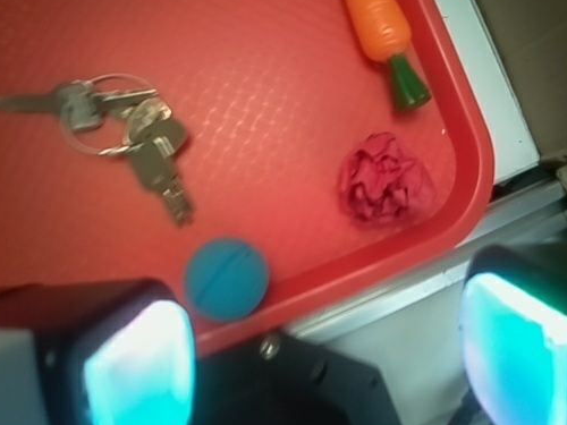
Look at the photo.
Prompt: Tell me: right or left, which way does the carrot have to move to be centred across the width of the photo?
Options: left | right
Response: left

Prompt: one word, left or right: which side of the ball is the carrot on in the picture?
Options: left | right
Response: right

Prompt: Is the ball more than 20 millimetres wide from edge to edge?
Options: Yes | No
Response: Yes

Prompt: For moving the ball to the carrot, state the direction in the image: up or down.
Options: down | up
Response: up

